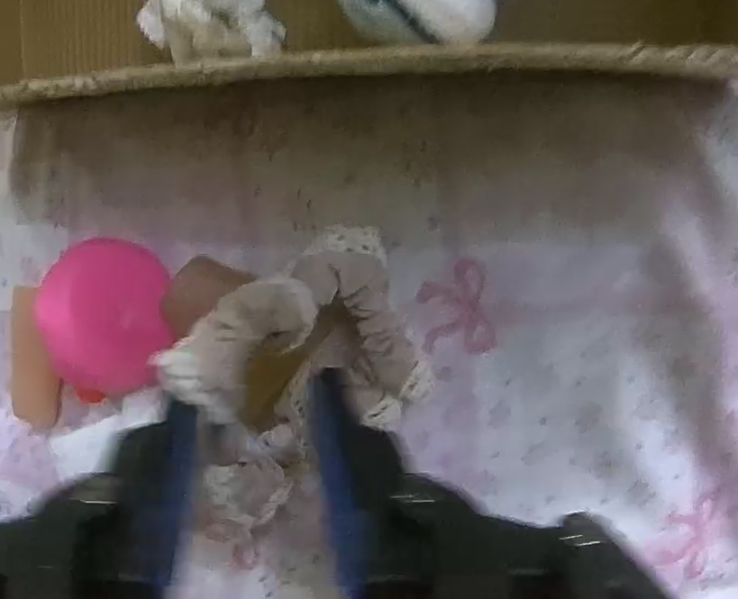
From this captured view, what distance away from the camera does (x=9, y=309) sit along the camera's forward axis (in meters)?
0.179

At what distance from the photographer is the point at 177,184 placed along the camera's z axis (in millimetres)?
162

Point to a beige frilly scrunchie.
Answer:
[316, 324]

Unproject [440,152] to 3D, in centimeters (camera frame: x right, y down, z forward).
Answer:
(1.9, -3.7, 13.9)

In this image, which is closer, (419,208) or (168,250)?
(419,208)

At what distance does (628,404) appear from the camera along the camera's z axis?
129 millimetres

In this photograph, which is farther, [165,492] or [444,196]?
[444,196]

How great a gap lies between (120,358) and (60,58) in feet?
0.433

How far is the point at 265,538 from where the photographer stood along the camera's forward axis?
0.482 ft

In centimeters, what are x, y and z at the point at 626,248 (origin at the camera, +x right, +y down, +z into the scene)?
(6.4, -1.1, 12.6)

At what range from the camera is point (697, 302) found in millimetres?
118

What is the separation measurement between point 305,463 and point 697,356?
10.6cm

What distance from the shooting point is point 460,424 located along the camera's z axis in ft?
0.463

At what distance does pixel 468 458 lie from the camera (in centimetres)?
14.0

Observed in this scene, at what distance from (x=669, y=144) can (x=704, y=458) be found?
0.260ft

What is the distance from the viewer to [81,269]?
0.139 m

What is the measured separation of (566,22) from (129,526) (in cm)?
15.8

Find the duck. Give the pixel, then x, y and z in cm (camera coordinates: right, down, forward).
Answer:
(104, 324), at (-7.1, 0.8, 13.9)

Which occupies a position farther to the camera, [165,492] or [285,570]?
[285,570]
